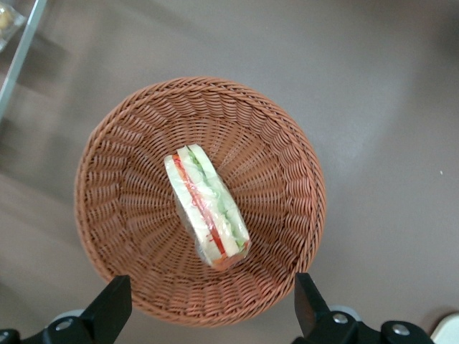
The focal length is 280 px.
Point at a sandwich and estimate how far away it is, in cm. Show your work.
Pixel: (214, 218)
Edges: (185, 215), (231, 197)
Apparent span = sqrt((231 - 185)^2 + (215 - 197)^2) = 49 px
Real span ≈ 5.0 cm
Depth = focal length * real span / apparent span = 280 * 5.0 / 49 = 28.6 cm
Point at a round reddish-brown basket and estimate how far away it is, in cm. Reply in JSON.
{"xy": [133, 233], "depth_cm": 37.5}
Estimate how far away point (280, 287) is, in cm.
32.6
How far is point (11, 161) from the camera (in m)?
0.38
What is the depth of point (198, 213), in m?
0.28
